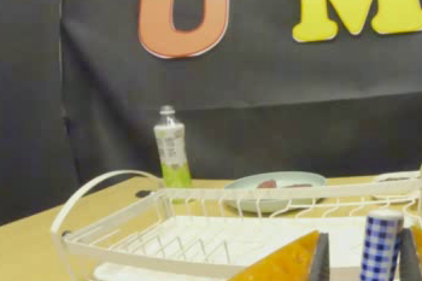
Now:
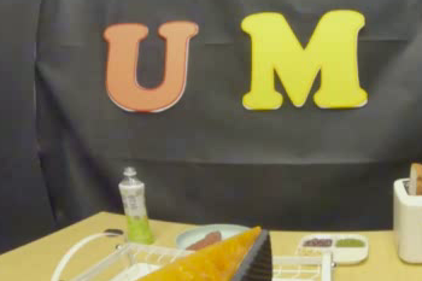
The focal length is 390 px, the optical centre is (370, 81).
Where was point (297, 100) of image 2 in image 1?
[353, 28]
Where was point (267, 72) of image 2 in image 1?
[318, 0]
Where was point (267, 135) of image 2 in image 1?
[321, 69]
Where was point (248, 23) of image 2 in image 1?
out of view
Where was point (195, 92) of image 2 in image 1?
[239, 29]
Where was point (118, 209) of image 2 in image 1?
[154, 161]
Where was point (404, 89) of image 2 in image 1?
out of view
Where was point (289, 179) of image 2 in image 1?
[352, 116]
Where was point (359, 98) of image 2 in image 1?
out of view
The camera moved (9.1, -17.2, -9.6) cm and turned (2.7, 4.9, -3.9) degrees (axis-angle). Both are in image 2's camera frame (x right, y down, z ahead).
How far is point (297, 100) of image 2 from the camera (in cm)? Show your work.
Same point in image 1: (353, 28)
Lens distortion: too large to triangulate
Estimated depth: about 106.4 cm
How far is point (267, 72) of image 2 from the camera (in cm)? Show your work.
Same point in image 1: (318, 0)
Lens distortion: too large to triangulate
Estimated depth: about 106.3 cm
